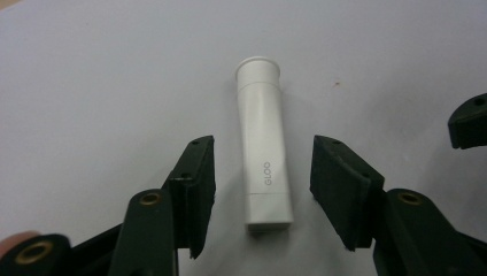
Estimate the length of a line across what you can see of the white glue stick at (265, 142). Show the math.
Actual span ≈ 2.0 cm
Edge pixels: (243, 144), (284, 141)
Span in the image = sqrt((284 - 243)^2 + (144 - 141)^2) = 41 px
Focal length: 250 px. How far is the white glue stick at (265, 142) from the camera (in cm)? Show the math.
Depth = focal length * actual span / span in the image = 250 * 2.0 / 41 = 12.2 cm
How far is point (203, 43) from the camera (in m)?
0.19
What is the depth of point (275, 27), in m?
0.20
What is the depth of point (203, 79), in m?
0.17
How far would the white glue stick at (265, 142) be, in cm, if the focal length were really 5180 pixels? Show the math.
Depth = focal length * actual span / span in the image = 5180 * 2.0 / 41 = 252.7 cm
